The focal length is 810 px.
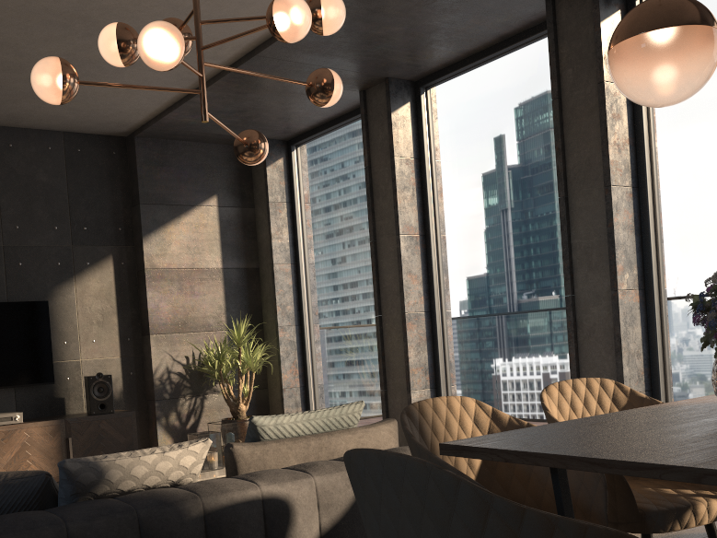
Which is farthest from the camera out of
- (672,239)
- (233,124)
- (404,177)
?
(233,124)

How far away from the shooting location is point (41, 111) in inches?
264

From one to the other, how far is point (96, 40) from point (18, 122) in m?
2.03

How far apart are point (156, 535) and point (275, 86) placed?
4.59 metres

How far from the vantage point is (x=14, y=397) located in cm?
677

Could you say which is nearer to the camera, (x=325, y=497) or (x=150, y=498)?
(x=150, y=498)

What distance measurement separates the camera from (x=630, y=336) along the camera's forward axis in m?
4.76

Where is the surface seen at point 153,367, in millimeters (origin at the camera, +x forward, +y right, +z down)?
(7328, -1875, 893)

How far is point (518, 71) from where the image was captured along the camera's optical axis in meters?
5.75

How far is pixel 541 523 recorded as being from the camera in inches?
50.6

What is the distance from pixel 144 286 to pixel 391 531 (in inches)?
249

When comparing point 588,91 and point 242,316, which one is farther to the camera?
point 242,316

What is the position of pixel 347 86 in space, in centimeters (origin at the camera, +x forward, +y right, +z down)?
(655, -9, -142)

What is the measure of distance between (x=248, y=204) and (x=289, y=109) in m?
1.39

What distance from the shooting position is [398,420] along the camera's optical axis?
637cm

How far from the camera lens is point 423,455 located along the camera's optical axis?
220 centimetres

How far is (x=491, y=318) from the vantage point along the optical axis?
19.5 feet

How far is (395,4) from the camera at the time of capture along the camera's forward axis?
16.6 ft

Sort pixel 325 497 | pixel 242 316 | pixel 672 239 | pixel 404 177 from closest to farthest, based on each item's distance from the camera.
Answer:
pixel 325 497 → pixel 672 239 → pixel 404 177 → pixel 242 316

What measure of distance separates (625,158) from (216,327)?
14.0 ft

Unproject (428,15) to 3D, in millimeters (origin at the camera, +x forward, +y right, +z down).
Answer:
(5267, 432, -1565)

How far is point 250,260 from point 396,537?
677 cm

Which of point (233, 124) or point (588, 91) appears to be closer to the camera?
point (588, 91)
